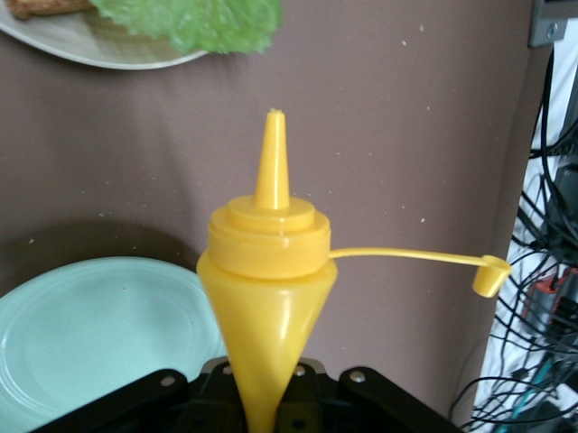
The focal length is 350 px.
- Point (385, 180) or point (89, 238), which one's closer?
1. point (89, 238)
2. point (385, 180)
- 1.
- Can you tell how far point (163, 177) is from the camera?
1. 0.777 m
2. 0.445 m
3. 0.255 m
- 3.
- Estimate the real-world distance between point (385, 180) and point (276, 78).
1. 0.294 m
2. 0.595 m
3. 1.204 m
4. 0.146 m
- 4.
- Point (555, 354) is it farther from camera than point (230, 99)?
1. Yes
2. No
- 1.
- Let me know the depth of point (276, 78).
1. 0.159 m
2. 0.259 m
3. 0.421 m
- 2.
